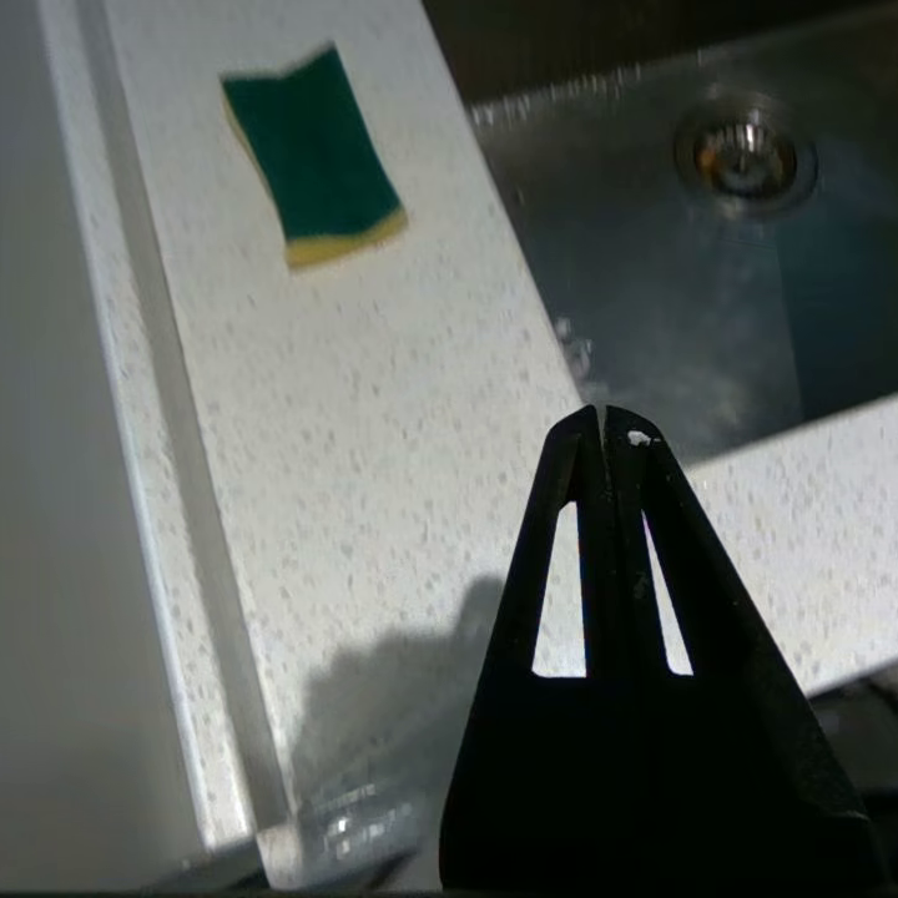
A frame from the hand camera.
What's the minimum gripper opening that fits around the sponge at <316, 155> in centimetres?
5.1 centimetres
